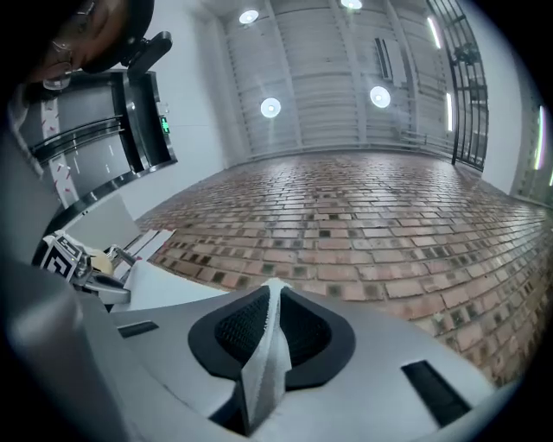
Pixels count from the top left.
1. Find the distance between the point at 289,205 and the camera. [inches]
29.4 inches.
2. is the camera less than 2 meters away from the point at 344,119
No.
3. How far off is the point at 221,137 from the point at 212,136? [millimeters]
385 millimeters.
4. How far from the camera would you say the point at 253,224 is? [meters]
0.644 meters.
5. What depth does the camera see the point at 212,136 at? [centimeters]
278.1 centimeters.
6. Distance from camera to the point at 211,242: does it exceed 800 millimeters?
No.
